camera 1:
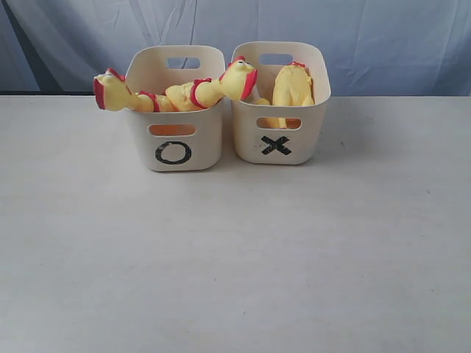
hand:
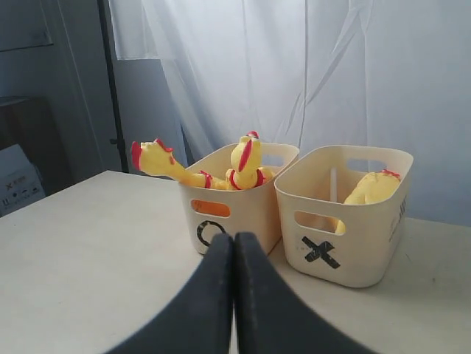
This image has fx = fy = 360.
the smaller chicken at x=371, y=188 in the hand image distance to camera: 630 millimetres.
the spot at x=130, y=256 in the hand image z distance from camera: 704 millimetres.
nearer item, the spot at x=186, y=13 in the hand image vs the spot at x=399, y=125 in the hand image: The spot at x=399, y=125 in the hand image.
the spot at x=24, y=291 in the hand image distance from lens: 643 millimetres.
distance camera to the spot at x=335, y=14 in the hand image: 758 millimetres.
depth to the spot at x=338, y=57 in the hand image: 792 millimetres.
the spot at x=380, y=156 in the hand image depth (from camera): 679 millimetres.
